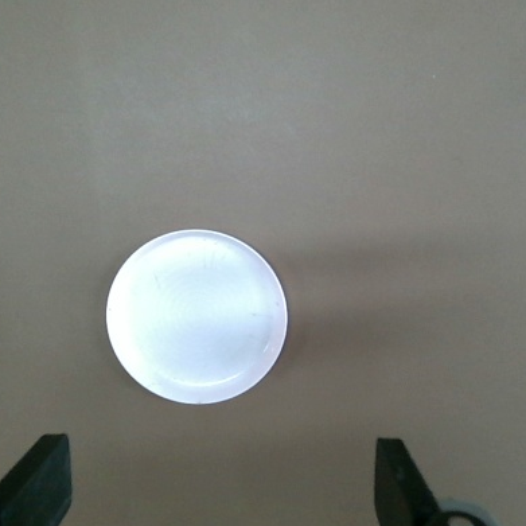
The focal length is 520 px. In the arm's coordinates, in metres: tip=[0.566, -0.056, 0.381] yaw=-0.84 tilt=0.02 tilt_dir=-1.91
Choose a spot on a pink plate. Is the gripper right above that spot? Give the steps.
Pink plate: pixel (194, 318)
Where the gripper would land: (245, 269)
Gap right in the image ~ -0.055 m
Gap up in the image ~ -0.051 m
Image right, in the arm's axes = (cos(yaw), sin(yaw)) = (cos(-0.84), sin(-0.84)) = (0.667, -0.745)
Image up, in the arm's axes = (-sin(yaw), cos(yaw)) = (0.745, 0.667)
Move = gap right * image right + gap up * image up = -0.055 * (0.667, -0.745) + (-0.051) * (0.745, 0.667) = (-0.075, 0.007) m
New position = tip + move = (0.566, -0.056) + (-0.075, 0.007) = (0.491, -0.049) m
Length of the move = sqrt((-0.075)**2 + 0.007**2) = 0.075 m
Lined up (within 0.02 m)? 0.075 >= 0.02, so no
